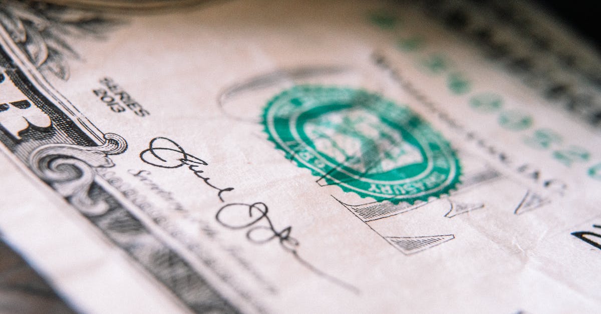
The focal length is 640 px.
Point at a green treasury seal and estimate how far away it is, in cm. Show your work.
Position in the image: (361, 143)
Endpoints: (264, 109), (457, 179)
Apparent size = √((457 - 264)² + (179 - 109)²) = 205 px
Real size ≈ 1.7 cm
Depth = focal length · real size / apparent size = 640 · 1.7 / 205 = 5.3 cm
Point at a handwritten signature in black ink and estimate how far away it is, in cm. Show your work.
Position in the image: (232, 211)
Endpoints: (149, 143), (358, 292)
Apparent size = √((358 - 149)² + (292 - 143)²) = 257 px
Real size ≈ 1.8 cm
Depth = focal length · real size / apparent size = 640 · 1.8 / 257 = 4.5 cm
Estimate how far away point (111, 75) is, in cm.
5.3
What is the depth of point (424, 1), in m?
0.074
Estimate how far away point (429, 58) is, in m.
0.067
